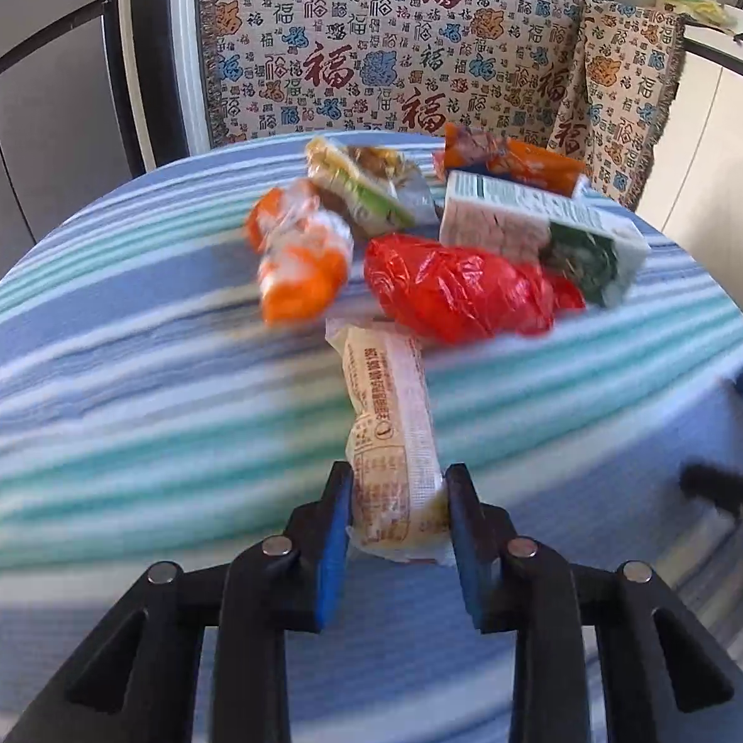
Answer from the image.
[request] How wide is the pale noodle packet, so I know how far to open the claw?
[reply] 29 millimetres
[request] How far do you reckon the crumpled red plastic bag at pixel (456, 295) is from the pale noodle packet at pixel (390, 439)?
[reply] 54 millimetres
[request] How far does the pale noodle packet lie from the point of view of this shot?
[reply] 120 millimetres
